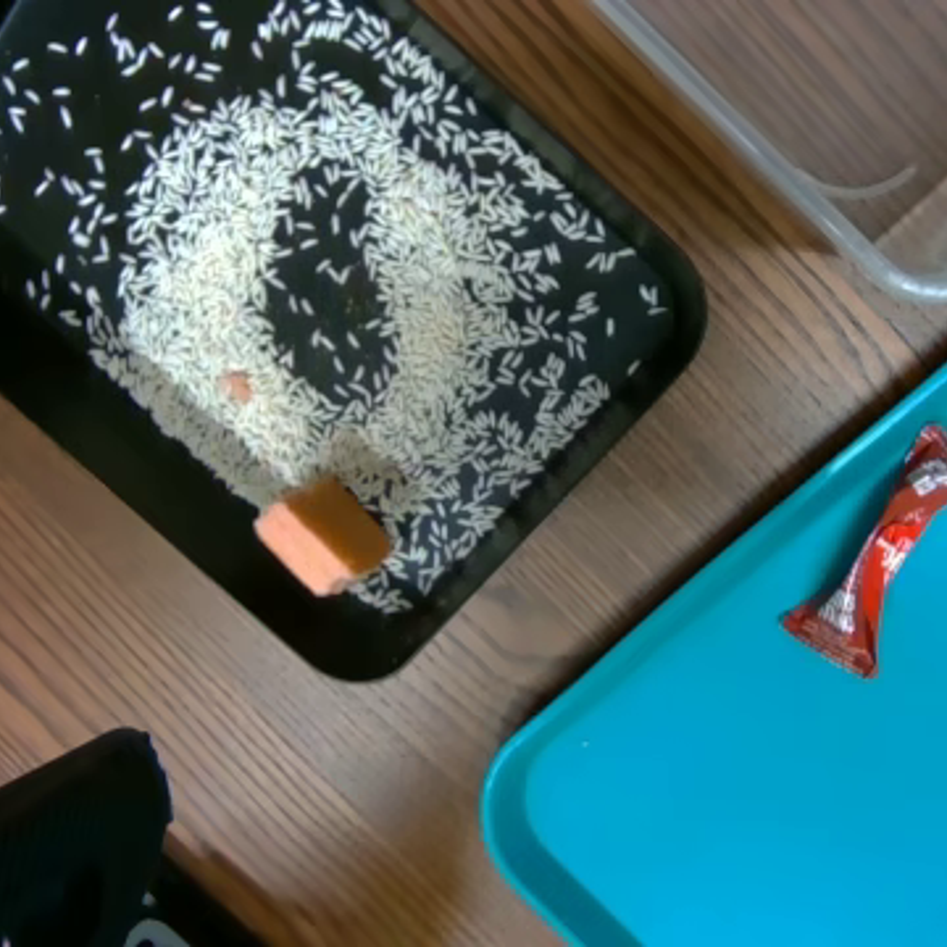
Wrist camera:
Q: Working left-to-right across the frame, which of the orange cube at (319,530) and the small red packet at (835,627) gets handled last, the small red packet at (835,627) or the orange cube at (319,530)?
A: the small red packet
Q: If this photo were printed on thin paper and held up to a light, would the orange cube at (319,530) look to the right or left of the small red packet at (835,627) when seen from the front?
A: left
